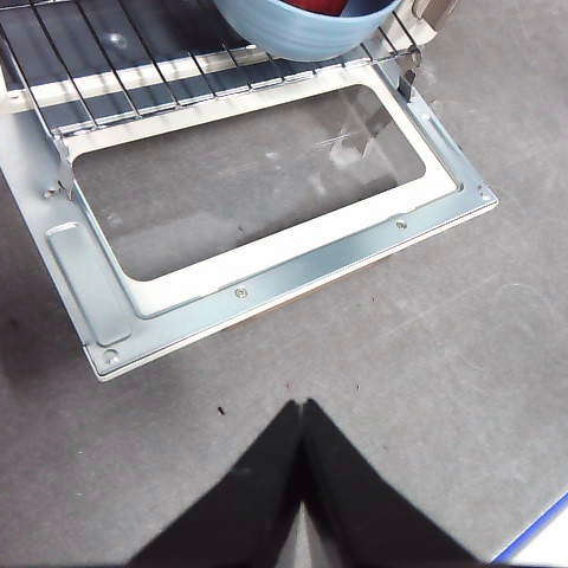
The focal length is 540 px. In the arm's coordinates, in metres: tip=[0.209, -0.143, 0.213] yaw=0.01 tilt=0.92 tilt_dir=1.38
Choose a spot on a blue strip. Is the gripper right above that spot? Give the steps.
Blue strip: at (518, 543)
Where the gripper would land: (213, 523)
Offset right in the picture ≈ 0.189 m
Offset up in the picture ≈ -0.007 m
Picture right, in the arm's axes = (cos(yaw), sin(yaw)) = (cos(0.01), sin(0.01)) = (1.000, 0.010)
Picture up, in the arm's axes = (-sin(yaw), cos(yaw)) = (-0.010, 1.000)
Move = offset right · picture right + offset up · picture up = 0.189 · (1.000, 0.010) + (-0.007) · (-0.010, 1.000) = (0.189, -0.005) m
New position = tip + move = (0.209, -0.143) + (0.189, -0.005) = (0.398, -0.148) m
Length of the move = √(0.189² + (-0.005)²) = 0.189 m
Lined up (within 0.02 m)? 0.189 ≥ 0.02, so no
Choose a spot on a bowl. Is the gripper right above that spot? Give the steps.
Bowl: at (289, 32)
Where the gripper would land: (213, 523)
Offset right in the picture ≈ 0.014 m
Offset up in the picture ≈ 0.258 m
Picture right, in the arm's axes = (cos(yaw), sin(yaw)) = (cos(0.01), sin(0.01)) = (1.000, 0.010)
Picture up, in the arm's axes = (-sin(yaw), cos(yaw)) = (-0.010, 1.000)
Move = offset right · picture right + offset up · picture up = 0.014 · (1.000, 0.010) + 0.258 · (-0.010, 1.000) = (0.011, 0.258) m
New position = tip + move = (0.209, -0.143) + (0.011, 0.258) = (0.220, 0.115) m
Length of the move = √(0.011² + 0.258²) = 0.258 m
Lined up (within 0.02 m)? 0.258 ≥ 0.02, so no
